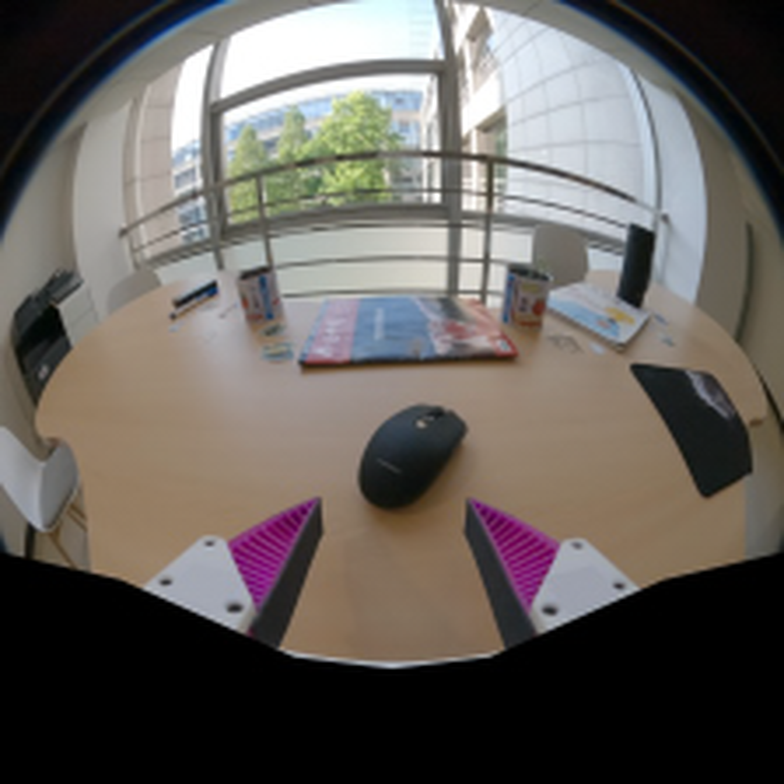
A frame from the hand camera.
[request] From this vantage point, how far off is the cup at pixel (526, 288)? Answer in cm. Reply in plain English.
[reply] The distance from the camera to the cup at pixel (526, 288) is 39.3 cm.
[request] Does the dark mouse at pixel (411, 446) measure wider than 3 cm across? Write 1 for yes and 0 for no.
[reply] 1
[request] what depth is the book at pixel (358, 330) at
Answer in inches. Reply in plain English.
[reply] Seen from the camera, the book at pixel (358, 330) lies at a depth of 16.9 in.
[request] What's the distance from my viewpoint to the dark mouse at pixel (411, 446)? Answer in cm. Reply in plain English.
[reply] Seen from the camera, the dark mouse at pixel (411, 446) lies at a depth of 22.5 cm.
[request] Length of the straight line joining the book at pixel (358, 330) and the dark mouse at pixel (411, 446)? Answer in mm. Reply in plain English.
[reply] The vector from the book at pixel (358, 330) to the dark mouse at pixel (411, 446) has a length of 248 mm.
